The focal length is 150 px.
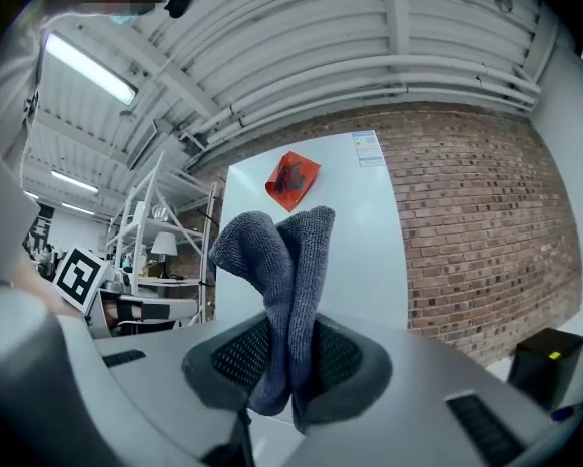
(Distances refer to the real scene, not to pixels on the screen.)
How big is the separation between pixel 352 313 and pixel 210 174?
197.3 cm

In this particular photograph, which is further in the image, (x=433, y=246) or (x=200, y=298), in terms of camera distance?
(x=200, y=298)

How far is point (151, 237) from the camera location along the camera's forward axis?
111.4cm

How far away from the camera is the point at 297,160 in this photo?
1.380 ft

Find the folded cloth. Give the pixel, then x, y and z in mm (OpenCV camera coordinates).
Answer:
(282, 276), at (-5, 24, 83)

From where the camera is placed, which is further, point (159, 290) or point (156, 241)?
point (159, 290)

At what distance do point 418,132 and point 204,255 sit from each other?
2.053 meters

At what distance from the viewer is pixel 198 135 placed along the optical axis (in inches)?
55.17

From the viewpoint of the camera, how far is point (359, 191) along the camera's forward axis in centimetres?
34.6

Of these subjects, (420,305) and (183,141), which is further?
(183,141)

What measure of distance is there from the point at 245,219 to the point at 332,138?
44.6 cm

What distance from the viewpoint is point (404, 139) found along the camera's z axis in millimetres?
889

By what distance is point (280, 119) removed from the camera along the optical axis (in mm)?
1320

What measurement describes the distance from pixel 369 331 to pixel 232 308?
0.360 metres

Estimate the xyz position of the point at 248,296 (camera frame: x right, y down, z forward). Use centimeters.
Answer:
(-11.6, 17.1, 38.9)

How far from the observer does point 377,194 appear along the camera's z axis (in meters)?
0.330

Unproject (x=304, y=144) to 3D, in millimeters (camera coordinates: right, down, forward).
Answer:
(39, -276, 433)

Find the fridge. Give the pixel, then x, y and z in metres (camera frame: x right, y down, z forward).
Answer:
(373,246), at (0.180, 0.027, 0.310)

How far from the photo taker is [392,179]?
0.877m
